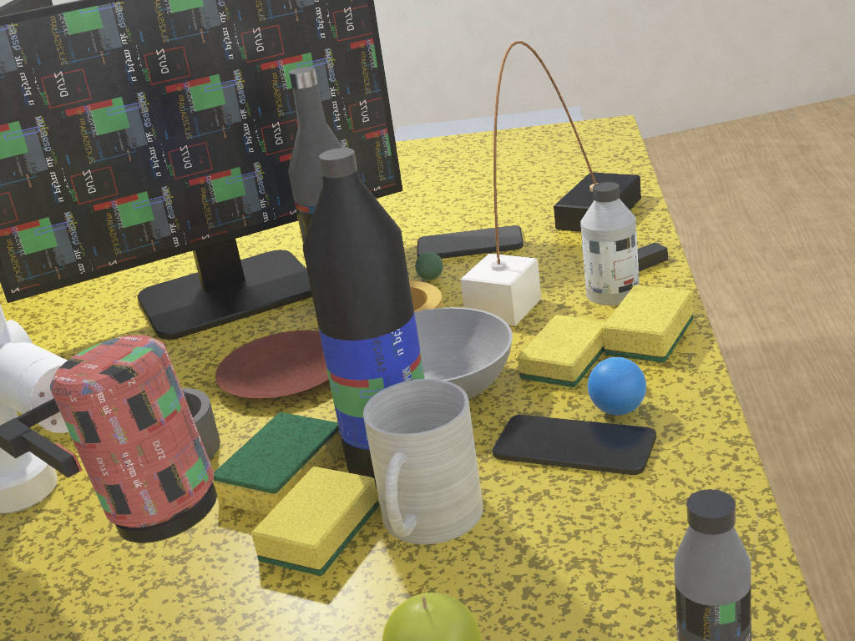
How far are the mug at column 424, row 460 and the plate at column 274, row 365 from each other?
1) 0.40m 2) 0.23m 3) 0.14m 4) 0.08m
1) 0.40m
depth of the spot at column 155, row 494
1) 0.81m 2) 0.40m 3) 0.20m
1) 0.81m
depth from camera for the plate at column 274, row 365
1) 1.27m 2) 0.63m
1) 1.27m
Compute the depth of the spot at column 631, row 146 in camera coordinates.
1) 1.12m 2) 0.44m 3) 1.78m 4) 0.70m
3) 1.78m
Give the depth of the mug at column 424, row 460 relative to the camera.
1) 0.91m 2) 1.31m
1) 0.91m
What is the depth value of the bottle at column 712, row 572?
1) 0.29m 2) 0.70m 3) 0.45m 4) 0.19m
2) 0.70m
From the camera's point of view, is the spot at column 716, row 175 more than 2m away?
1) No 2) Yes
2) Yes
